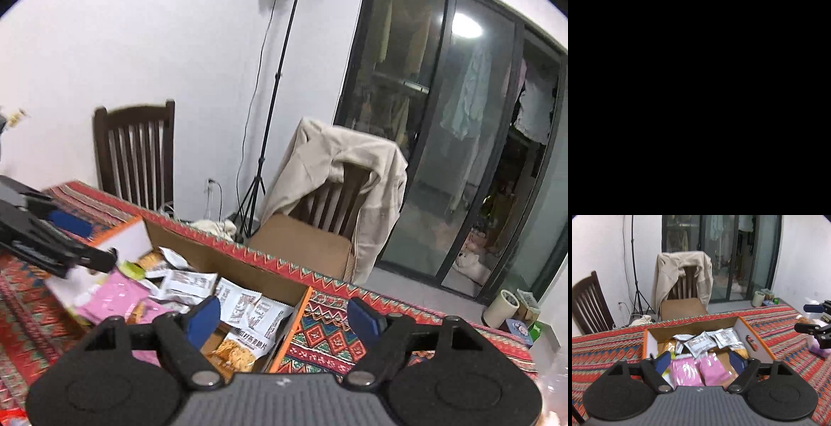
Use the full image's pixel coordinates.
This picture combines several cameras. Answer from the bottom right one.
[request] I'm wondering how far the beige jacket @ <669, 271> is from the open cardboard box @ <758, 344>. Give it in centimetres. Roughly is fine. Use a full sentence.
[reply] The real-world distance between the open cardboard box @ <758, 344> and the beige jacket @ <669, 271> is approximately 92 centimetres.
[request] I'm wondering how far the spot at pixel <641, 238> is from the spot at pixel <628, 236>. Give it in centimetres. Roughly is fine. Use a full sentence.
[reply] The real-world distance between the spot at pixel <628, 236> and the spot at pixel <641, 238> is approximately 18 centimetres.
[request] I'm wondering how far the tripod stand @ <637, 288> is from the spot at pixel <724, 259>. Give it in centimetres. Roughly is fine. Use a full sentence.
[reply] The real-world distance between the spot at pixel <724, 259> and the tripod stand @ <637, 288> is approximately 153 centimetres.
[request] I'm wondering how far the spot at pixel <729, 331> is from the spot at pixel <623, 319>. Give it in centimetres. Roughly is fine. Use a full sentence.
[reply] The real-world distance between the spot at pixel <623, 319> and the spot at pixel <729, 331> is approximately 136 centimetres.
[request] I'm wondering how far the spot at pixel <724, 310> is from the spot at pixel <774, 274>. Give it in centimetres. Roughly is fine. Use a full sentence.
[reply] The real-world distance between the spot at pixel <774, 274> and the spot at pixel <724, 310> is approximately 157 centimetres.
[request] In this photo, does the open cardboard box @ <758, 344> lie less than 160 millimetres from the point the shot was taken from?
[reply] nope
